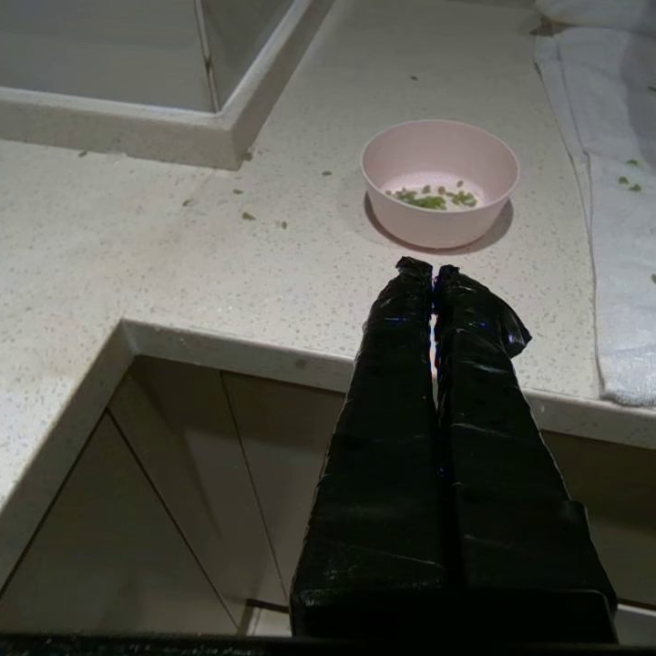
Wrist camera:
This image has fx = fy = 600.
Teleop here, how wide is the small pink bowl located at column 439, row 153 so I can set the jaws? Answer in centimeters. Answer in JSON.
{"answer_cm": 11.5}
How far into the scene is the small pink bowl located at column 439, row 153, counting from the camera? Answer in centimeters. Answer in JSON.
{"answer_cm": 49.6}
